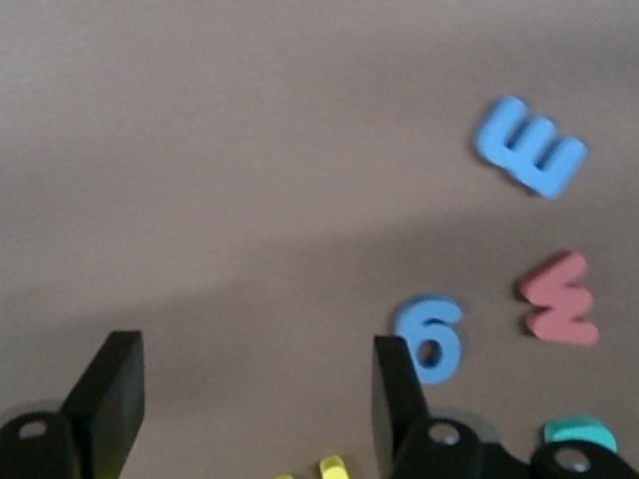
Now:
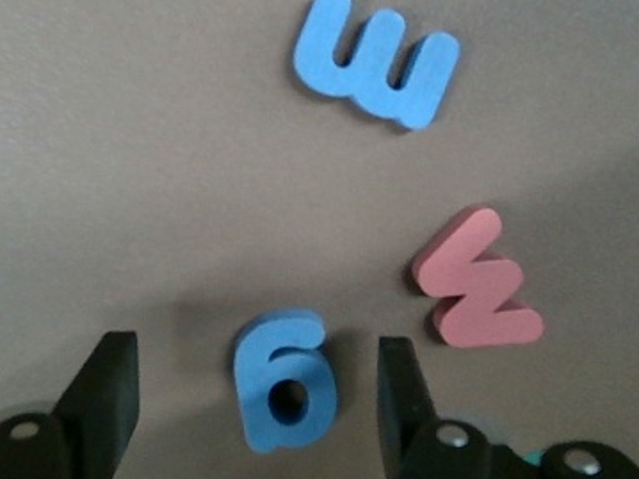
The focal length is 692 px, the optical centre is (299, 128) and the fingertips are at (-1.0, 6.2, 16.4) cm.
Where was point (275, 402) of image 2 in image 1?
[420, 353]
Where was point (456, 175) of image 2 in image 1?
[563, 229]
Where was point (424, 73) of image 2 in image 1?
[558, 163]
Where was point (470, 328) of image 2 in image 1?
[551, 329]
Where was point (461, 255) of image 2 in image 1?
[555, 280]
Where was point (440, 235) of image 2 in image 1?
[544, 265]
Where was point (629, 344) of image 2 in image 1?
out of view
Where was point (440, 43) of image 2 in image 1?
[574, 147]
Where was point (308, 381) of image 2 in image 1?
[444, 343]
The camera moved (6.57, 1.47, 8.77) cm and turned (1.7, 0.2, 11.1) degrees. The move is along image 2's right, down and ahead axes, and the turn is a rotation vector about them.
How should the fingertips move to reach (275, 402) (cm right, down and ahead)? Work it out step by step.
Match in image 1: (420, 353)
Lens distortion: small
Corrected for the turn = (420, 353) rotated by (-1.7, -0.2, -11.1) degrees = (462, 348)
Parallax in x = 462 - 275 = 187 px
Pixels from centre = 462 - 299 = 163 px
Depth = (focal length * move right - pixels from centre * move ahead) / parallax = (692 * 6.57 - 163 * 8.77) / 187 = (4546.44 - 1429.51) / 187 = 3116.93 / 187 = 16.7 cm
Right of the camera = (x - centre x) * depth / focal length = (275 - 299) * 16.7 / 692 = -0.6 cm
Down from the camera = (y - centre y) * depth / focal length = (402 - 128) * 16.7 / 692 = 6.6 cm
From the fingertips = (right, down, depth) - fingertips = (-0.6, 6.6, 16.7) - (-1.0, 6.2, 16.4) = (0.4, 0.4, 0.3) cm
Between the fingers? yes
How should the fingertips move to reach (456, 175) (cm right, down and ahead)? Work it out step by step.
Match in image 1: (563, 229)
Lens distortion: small
Corrected for the turn = (563, 229) rotated by (-1.7, -0.2, -11.1) degrees = (578, 197)
Parallax in x = 578 - 456 = 122 px
Pixels from centre = 578 - 299 = 279 px
Depth = (focal length * move right - pixels from centre * move ahead) / parallax = (692 * 6.57 - 279 * 8.77) / 122 = (4546.44 - 2446.83) / 122 = 2099.61 / 122 = 17.2 cm
Right of the camera = (x - centre x) * depth / focal length = (456 - 299) * 17.2 / 692 = 3.9 cm
Down from the camera = (y - centre y) * depth / focal length = (175 - 128) * 17.2 / 692 = 1.2 cm
From the fingertips = (right, down, depth) - fingertips = (3.9, 1.2, 17.2) - (-1.0, 6.2, 16.4) = (4.9, -5.0, 0.8) cm
Between the fingers? no
